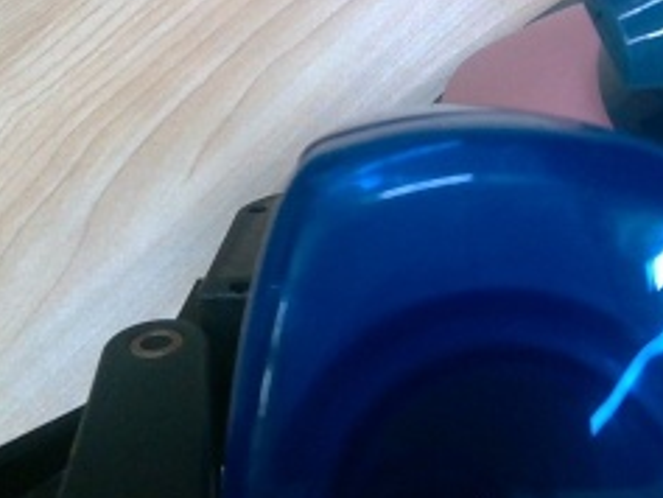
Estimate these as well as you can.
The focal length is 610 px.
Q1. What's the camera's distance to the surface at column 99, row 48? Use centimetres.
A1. about 23cm

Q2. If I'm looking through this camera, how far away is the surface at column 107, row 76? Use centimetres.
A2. about 22cm

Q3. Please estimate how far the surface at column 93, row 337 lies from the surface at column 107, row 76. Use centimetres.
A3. about 9cm

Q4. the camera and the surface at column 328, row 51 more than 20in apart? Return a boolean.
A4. false

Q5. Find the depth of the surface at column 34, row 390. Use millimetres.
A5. about 207mm

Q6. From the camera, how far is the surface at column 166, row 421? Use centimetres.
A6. about 6cm

